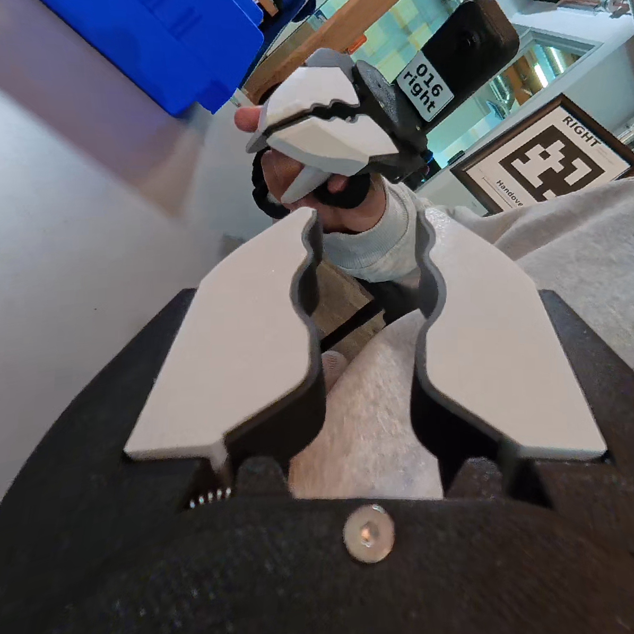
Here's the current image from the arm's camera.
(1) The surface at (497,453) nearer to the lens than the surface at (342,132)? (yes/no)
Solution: yes
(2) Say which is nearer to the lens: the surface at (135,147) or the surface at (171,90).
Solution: the surface at (135,147)
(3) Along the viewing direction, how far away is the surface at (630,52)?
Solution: ~242.2 cm
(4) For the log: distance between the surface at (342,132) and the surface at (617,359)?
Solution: ~16.6 cm
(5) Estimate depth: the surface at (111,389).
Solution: ~8.0 cm
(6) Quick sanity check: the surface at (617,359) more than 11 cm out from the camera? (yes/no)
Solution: no
